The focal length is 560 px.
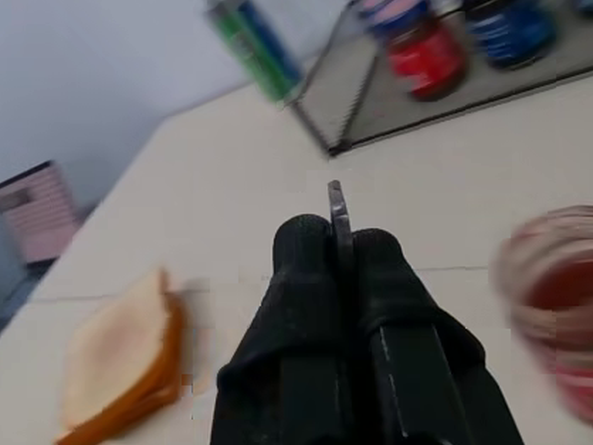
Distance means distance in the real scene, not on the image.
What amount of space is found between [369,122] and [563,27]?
0.574 ft

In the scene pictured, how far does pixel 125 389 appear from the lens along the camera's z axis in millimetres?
391

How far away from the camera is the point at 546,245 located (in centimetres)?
21.7

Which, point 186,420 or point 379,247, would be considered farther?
point 186,420

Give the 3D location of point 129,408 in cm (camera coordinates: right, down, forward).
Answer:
(-12.2, 13.6, 40.4)

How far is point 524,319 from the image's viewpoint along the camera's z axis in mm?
203

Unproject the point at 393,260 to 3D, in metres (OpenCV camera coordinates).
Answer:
(0.015, 0.006, 0.087)

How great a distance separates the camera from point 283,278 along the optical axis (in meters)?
0.075

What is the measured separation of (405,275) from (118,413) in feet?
1.206

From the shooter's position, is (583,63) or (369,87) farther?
(369,87)

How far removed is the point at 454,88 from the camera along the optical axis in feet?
1.546

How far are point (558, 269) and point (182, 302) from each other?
0.360m

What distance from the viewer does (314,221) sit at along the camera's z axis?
0.291 feet

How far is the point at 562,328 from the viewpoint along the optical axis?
0.646 ft

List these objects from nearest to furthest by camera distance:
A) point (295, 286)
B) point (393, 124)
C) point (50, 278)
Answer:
point (295, 286)
point (393, 124)
point (50, 278)

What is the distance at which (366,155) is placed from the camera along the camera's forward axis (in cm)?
49.0

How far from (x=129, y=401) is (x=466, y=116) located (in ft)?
1.087

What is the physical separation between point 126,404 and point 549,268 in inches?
11.97

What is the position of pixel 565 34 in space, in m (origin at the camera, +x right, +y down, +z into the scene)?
(0.207, -0.145, 0.432)

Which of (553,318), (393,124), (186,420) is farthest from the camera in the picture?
(393,124)

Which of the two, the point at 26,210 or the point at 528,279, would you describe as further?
the point at 26,210

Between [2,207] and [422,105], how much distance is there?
1.097m

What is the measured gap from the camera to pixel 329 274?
79 millimetres
